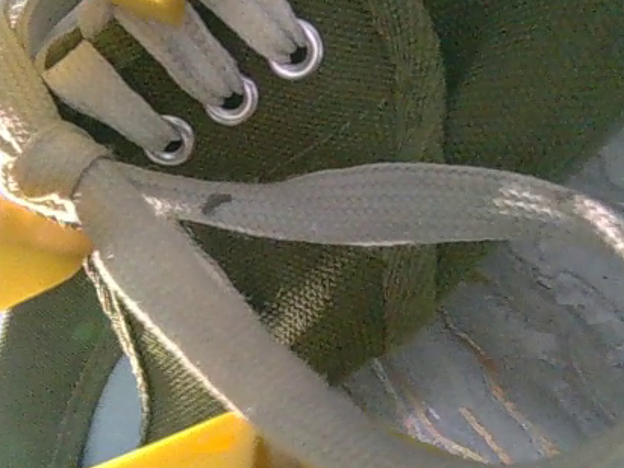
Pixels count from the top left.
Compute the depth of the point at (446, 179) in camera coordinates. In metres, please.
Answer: The depth is 0.072 metres.
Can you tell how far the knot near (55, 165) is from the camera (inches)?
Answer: It's 2.9 inches away.
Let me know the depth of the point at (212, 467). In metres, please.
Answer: Roughly 0.072 metres from the viewpoint.
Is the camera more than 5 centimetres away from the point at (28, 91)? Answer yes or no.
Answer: yes
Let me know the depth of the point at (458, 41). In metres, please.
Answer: 0.078 metres, roughly.
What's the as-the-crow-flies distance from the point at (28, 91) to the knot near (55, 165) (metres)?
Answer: 0.014 metres
